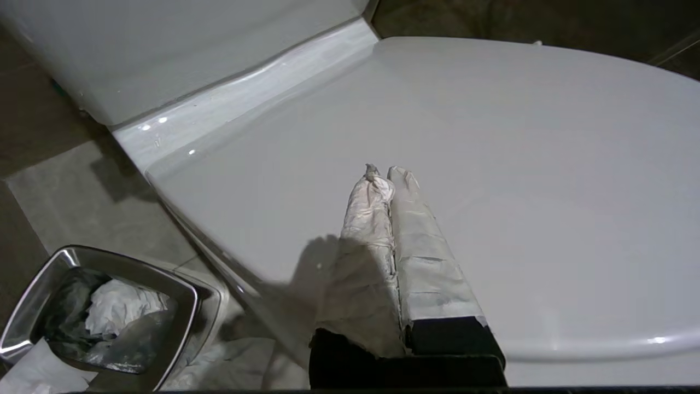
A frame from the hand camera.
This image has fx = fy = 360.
- From the camera, how far is the spot at pixel <159, 179>? (in mm) Digits only.
= 427
- What's the range from the camera to the spot at pixel <137, 313>? (in mm) Digits only.
= 643
- Distance from the spot at pixel <80, 214> to the spot at pixel <235, 69>? (in mm) Digits only.
= 611
- Find the distance between the spot at pixel <137, 313> and the spot at pixel <159, 179>. (in mm) Digits only.
= 354
- From the spot at pixel <134, 50>, how far is the spot at pixel <262, 51>? (in mm) Digits only.
= 186
- How far off is the spot at pixel <262, 51> from whoever took this picture? (in mm) Digits only.
= 504
- In this picture, how far from the camera is the spot at pixel <158, 232>? (in mm) Digits only.
= 843
